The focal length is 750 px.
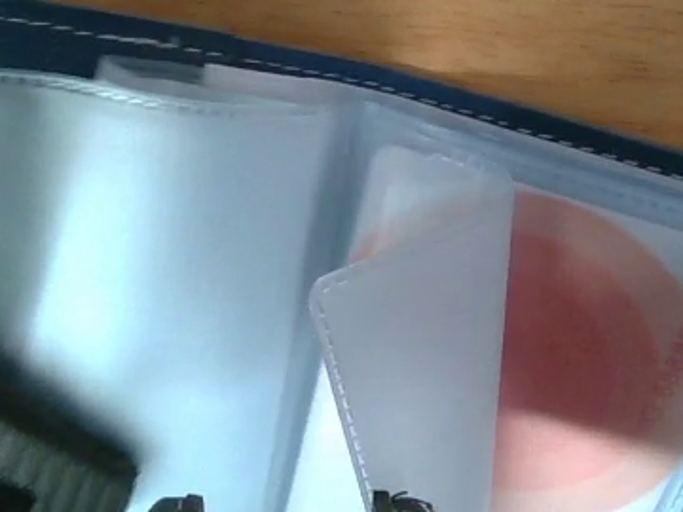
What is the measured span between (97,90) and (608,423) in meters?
0.089

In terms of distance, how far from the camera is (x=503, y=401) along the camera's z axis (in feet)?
0.395

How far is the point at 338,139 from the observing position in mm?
107

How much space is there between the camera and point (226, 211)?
0.333ft

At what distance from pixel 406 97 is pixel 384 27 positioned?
12 mm

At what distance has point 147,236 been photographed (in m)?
0.099

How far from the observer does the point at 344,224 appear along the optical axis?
4.45 inches

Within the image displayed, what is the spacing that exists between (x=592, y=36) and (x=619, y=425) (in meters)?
0.058

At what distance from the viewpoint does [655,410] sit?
115 mm

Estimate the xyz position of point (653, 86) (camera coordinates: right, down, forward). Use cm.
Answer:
(4.2, -2.3, 10.4)

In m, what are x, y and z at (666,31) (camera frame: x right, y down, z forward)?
(0.042, -0.029, 0.101)

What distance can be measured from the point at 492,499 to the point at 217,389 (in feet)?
0.162

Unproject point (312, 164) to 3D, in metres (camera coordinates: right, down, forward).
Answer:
(-0.004, -0.013, 0.105)

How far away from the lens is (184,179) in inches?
3.82

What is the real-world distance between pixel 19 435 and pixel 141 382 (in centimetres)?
1.9

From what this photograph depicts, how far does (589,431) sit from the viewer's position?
11.8 centimetres

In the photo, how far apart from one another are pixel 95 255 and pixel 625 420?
0.082 metres

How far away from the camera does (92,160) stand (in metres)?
0.093
